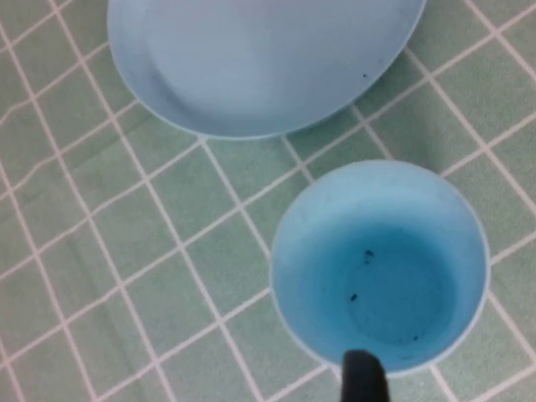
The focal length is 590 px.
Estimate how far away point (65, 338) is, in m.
0.35
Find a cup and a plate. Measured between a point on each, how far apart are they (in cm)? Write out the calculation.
Cup: pixel (380, 267), depth ~ 30.8 cm
Plate: pixel (258, 46), depth ~ 35.8 cm
Gap in the image plane ~ 14.5 cm
Depth gap = 35.8 - 30.8 = 5.0 cm
Distance = sqrt(gap in the image plane**2 + depth gap**2) = sqrt(14.5**2 + 5.0**2) = 15.3 cm
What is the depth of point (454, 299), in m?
0.29
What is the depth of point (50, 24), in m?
0.41
